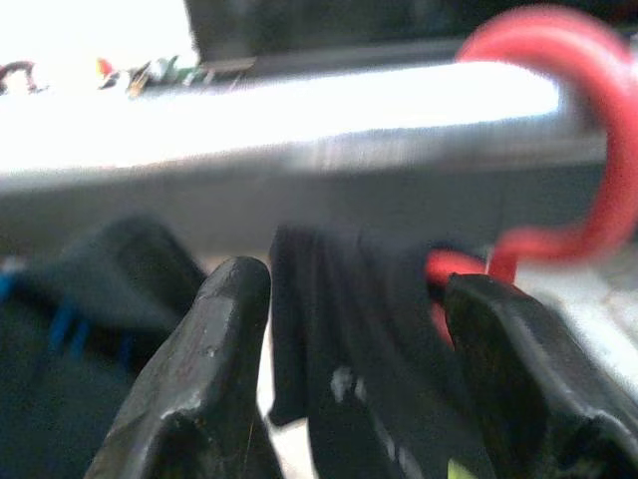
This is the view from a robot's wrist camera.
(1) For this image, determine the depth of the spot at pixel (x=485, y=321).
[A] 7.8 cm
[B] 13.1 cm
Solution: [A] 7.8 cm
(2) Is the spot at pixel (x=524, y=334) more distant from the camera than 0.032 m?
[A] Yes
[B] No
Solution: [A] Yes
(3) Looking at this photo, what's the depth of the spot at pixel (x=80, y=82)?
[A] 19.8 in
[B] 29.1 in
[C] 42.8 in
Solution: [C] 42.8 in
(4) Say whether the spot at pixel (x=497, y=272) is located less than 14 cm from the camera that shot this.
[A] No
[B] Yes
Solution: [B] Yes
